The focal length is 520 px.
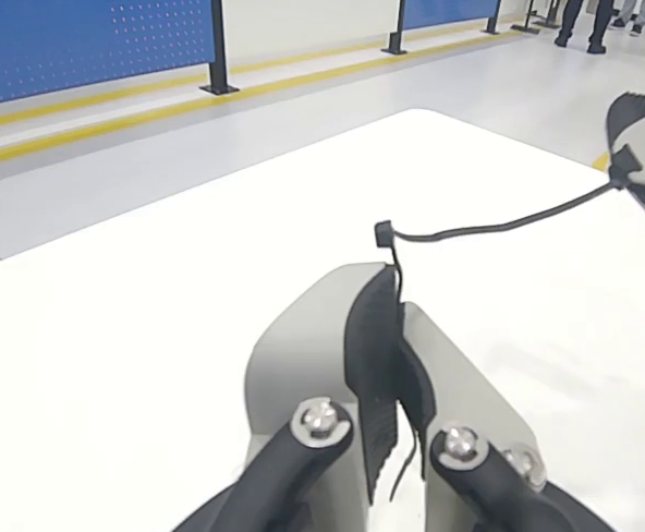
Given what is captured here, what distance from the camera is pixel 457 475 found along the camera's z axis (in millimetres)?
79

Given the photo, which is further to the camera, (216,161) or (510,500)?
(216,161)

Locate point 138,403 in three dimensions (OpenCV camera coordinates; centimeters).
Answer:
(-10.9, 8.3, 31.8)

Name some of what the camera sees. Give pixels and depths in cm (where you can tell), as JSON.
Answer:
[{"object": "rectangular white worktop", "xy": [9, 437], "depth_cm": 29.7}, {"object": "thin black plastic zip tie", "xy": [498, 228]}]

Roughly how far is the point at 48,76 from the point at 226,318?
6.499 ft

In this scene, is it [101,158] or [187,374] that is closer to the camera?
[187,374]

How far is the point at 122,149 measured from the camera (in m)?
2.052

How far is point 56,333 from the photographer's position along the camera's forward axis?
1.206 ft

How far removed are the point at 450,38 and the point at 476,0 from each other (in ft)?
1.140

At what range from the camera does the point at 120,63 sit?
7.149 feet

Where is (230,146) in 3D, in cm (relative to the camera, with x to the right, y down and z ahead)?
(-35.4, -46.6, 212.9)

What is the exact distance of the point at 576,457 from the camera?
288 millimetres

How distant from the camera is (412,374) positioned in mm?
106

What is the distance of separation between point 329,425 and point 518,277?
38.9 centimetres

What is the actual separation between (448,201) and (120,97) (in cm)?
220.3

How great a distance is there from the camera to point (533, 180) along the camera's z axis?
59.5 centimetres

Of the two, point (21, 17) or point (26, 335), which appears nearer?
point (26, 335)

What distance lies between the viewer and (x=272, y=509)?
0.078 meters
